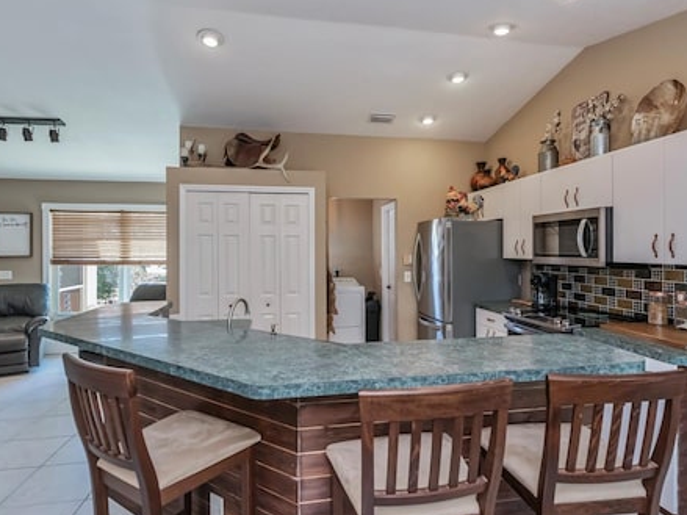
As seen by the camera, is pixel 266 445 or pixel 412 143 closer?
pixel 266 445

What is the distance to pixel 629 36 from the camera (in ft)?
10.9

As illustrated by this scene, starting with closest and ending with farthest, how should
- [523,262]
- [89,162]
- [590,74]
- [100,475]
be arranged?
[100,475], [590,74], [523,262], [89,162]

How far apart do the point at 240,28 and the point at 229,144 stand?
146 cm

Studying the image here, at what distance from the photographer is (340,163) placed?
5.13m

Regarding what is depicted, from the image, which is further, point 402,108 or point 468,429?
point 402,108

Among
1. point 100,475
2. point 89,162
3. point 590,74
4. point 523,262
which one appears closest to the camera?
point 100,475

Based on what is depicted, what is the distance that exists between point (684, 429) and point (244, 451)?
2.12 metres

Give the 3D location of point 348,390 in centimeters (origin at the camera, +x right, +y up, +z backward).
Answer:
(2, -41, -148)

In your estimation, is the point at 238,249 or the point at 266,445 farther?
the point at 238,249

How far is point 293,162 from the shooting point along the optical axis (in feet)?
16.6

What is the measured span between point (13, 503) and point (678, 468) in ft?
11.7

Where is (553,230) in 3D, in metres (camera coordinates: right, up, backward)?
(1.62, 0.20, -3.68)

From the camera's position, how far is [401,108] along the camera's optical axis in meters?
4.62

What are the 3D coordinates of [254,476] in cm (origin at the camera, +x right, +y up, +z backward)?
(-32, -80, -175)

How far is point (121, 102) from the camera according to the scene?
4.45 metres

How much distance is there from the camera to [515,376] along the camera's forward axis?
5.04 ft

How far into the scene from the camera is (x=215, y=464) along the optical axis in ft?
5.17

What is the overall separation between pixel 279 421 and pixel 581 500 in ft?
3.24

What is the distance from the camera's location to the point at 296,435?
1641 millimetres

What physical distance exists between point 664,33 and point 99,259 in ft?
22.5

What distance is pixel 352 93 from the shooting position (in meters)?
4.32

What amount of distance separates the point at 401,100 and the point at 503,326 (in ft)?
7.32
